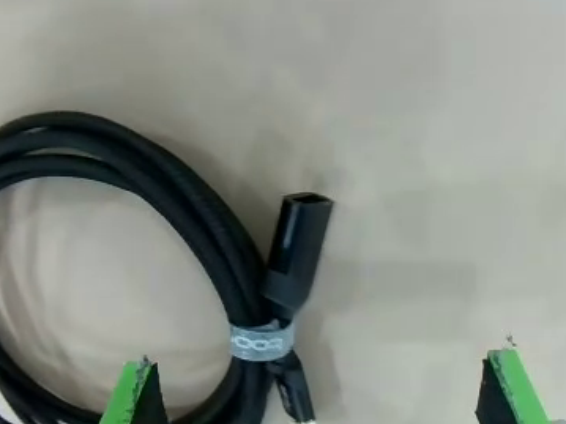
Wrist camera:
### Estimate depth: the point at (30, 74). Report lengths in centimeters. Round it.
16 centimeters

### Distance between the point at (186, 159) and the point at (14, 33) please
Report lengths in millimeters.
69 millimeters

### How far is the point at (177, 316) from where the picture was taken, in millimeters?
185 millimeters

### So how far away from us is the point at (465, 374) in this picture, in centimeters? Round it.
18 centimeters

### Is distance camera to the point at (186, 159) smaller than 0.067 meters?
no

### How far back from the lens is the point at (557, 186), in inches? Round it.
6 inches

